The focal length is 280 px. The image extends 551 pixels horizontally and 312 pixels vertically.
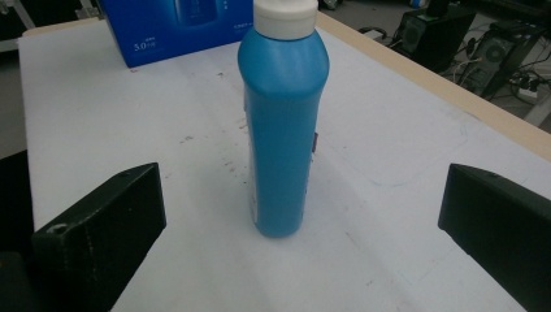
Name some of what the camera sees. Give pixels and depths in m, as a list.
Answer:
- bottle [282,130]: 0.160 m

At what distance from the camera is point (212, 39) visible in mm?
483

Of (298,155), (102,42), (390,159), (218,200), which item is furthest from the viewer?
(102,42)

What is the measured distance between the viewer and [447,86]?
439 millimetres

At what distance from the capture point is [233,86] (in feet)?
1.359

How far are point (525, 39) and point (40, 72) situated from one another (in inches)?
68.30

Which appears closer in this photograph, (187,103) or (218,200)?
(218,200)

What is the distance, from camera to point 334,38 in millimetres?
535

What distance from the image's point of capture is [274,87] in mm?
142

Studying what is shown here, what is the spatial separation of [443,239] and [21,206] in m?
0.492

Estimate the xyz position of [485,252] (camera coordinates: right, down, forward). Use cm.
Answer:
(5.9, 2.7, 7.8)

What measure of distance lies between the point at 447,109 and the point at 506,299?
0.813ft

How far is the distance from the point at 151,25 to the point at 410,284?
45.9 cm

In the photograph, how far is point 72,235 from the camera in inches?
2.22

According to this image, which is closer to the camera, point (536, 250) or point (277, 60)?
point (536, 250)

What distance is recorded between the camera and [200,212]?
0.882 ft

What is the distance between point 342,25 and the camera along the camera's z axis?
611 mm

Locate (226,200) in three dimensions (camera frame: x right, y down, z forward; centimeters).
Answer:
(-4.8, 4.5, 27.9)
